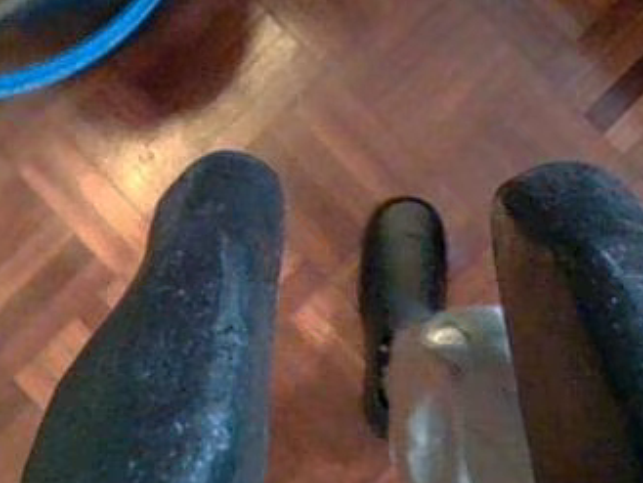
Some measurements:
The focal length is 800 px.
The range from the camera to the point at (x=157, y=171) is 0.659 m.
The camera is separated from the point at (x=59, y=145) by 0.658 m.
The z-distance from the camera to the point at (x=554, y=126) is 0.661 m.
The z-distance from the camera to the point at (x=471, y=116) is 0.661 m.
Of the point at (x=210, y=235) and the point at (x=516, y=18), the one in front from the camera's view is the point at (x=210, y=235).
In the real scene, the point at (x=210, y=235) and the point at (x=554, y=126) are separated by 0.626 m, point to point.
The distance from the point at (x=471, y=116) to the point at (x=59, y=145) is 0.347 m.
